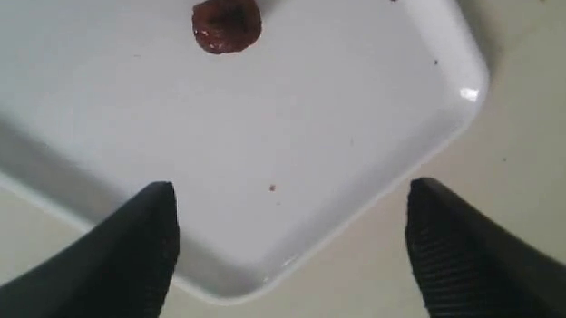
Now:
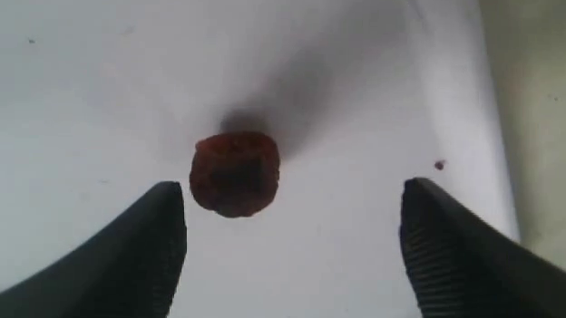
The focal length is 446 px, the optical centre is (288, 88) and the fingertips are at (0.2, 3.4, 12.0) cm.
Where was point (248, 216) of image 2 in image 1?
[239, 51]
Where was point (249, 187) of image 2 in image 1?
[238, 26]
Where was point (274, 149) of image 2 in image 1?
[253, 2]
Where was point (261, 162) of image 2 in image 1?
[243, 7]
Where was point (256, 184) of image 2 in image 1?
[242, 22]
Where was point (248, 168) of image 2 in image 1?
[235, 11]
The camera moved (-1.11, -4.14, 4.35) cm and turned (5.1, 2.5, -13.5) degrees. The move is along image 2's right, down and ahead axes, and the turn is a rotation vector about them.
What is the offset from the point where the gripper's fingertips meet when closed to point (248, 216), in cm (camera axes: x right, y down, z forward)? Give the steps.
Match in image 1: (239, 51)
Lens distortion: small
Corrected for the turn = (239, 51) rotated by (-5.1, -2.5, 13.5) degrees = (225, 78)
Disparity in y = 78 - 216 = -138 px
Pixels from centre = 78 - 88 = -10 px
Depth = (focal length * move down - pixels from centre * move ahead) / disparity = (446 * (-4.14) - (-10) * 4.35) / (-138) = (-1846.44 - (-43.5)) / (-138) = -1802.94 / (-138) = 13.1 cm
Right of the camera = (x - centre x) * depth / focal length = (248 - 288) * 13.1 / 446 = -1.2 cm
Down from the camera = (y - centre y) * depth / focal length = (216 - 88) * 13.1 / 446 = 3.8 cm
Offset = (right, down, depth) - fingertips = (-1.2, 3.8, 13.1) - (0.2, 3.4, 12.0) = (-1.4, 0.4, 1.1) cm
Between the fingers? maybe
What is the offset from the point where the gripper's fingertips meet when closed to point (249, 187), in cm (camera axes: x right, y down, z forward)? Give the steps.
Match in image 1: (238, 26)
Lens distortion: small
Corrected for the turn = (238, 26) rotated by (-5.1, -2.5, 13.5) degrees = (230, 53)
Disparity in y = 53 - 187 = -134 px
Pixels from centre = 53 - 88 = -35 px
Depth = (focal length * move down - pixels from centre * move ahead) / disparity = (446 * (-4.14) - (-35) * 4.35) / (-134) = (-1846.44 - (-152.25)) / (-134) = -1694.19 / (-134) = 12.6 cm
Right of the camera = (x - centre x) * depth / focal length = (249 - 288) * 12.6 / 446 = -1.1 cm
Down from the camera = (y - centre y) * depth / focal length = (187 - 88) * 12.6 / 446 = 2.8 cm
Offset = (right, down, depth) - fingertips = (-1.1, 2.8, 12.6) - (0.2, 3.4, 12.0) = (-1.3, -0.6, 0.6) cm
Between the fingers? maybe
